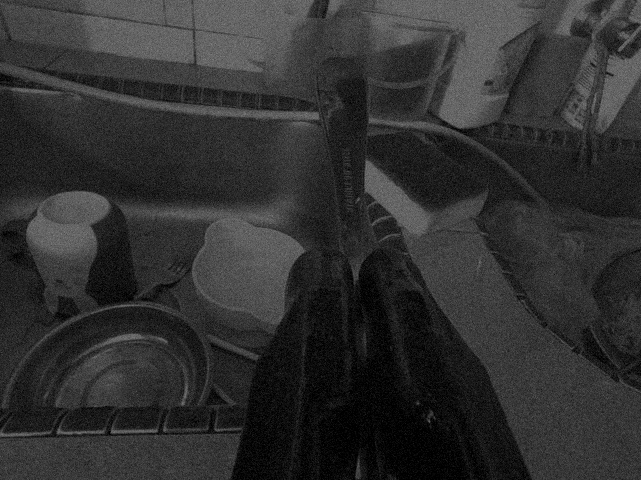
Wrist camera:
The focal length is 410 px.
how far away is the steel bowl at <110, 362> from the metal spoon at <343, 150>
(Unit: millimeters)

The steel bowl at <110, 362> lies at a distance from the metal spoon at <343, 150> of about 315 mm.

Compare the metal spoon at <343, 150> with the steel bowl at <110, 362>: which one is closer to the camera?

The nearer to the camera, of the metal spoon at <343, 150> and the steel bowl at <110, 362>, is the metal spoon.

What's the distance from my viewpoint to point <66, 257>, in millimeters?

Looking through the camera, point <66, 257> is about 333 mm away.

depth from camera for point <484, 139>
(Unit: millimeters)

The distance from the camera to point <484, 139> comes out to 456 mm.

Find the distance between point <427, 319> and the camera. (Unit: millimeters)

The depth at point <427, 319> is 69 mm.

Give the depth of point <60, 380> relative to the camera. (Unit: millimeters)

The depth of point <60, 380> is 322 mm.

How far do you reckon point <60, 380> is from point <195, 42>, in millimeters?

Point <60, 380> and point <195, 42> are 363 mm apart.

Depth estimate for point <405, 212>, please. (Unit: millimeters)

Point <405, 212> appears at a camera distance of 291 mm.

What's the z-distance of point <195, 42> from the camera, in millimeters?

In this image, the depth of point <195, 42> is roughly 448 mm.

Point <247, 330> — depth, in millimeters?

The camera is separated from point <247, 330> by 355 mm.

